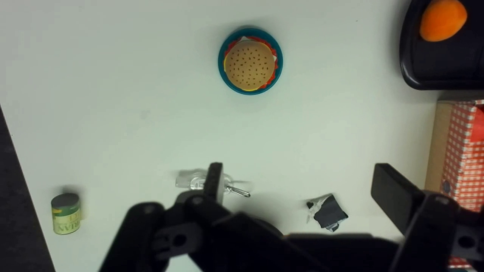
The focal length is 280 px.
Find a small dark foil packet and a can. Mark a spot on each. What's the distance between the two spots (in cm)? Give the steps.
Small dark foil packet: at (331, 213), depth: about 51.9 cm
Can: at (67, 214), depth: about 49.8 cm
Gap in the image plane: about 48.0 cm
Depth gap = 51.9 - 49.8 = 2.1 cm
Straight-line distance = sqrt(gap in the image plane^2 + depth gap^2) = sqrt(48.0^2 + 2.1^2) = 48.0 cm
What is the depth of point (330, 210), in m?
0.517
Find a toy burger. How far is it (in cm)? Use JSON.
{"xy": [249, 64], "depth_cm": 36.2}
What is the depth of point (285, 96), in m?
0.448
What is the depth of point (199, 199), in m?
0.116
